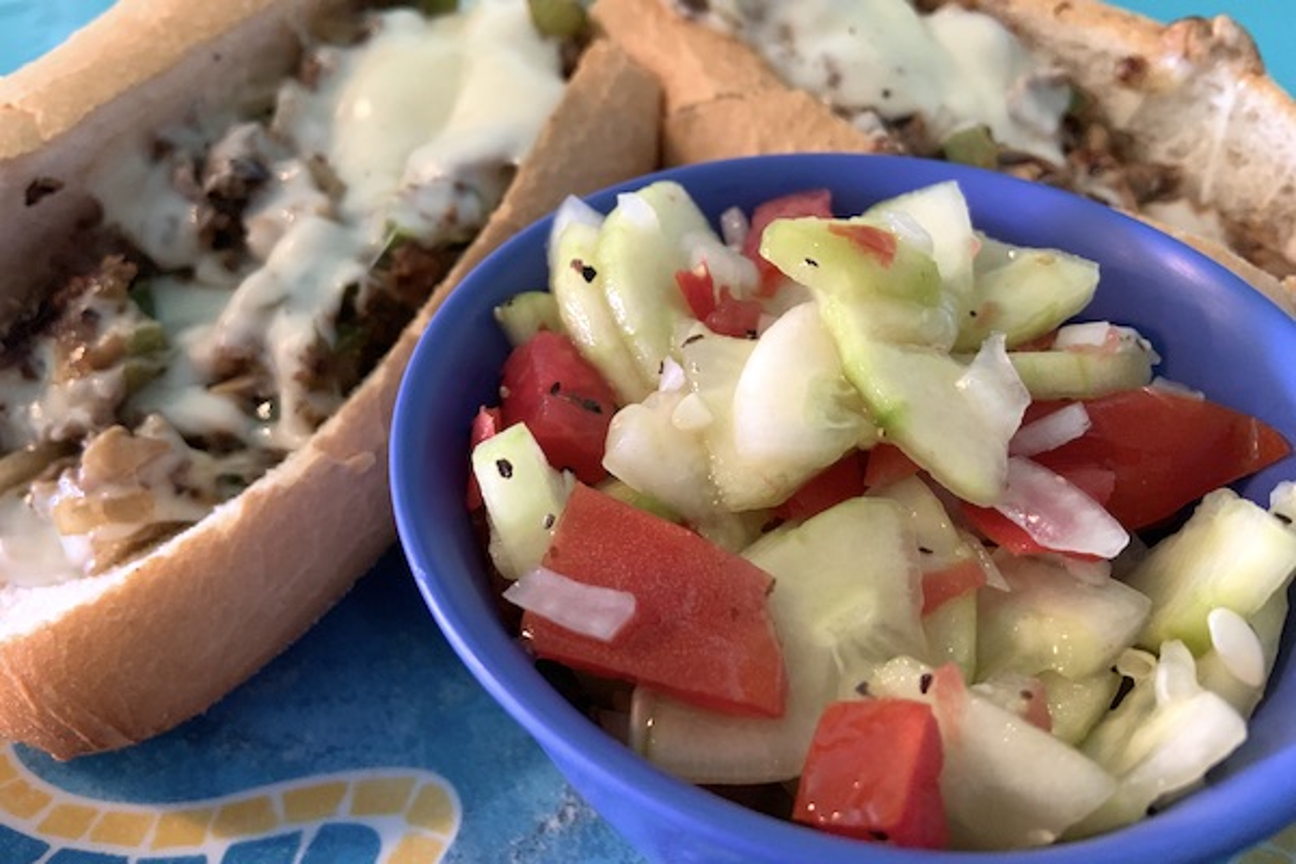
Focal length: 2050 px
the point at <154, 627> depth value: 29.8 cm
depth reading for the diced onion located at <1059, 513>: 24.4 cm
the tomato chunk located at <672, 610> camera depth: 23.6 cm
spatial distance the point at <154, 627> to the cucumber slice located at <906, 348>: 12.1 cm
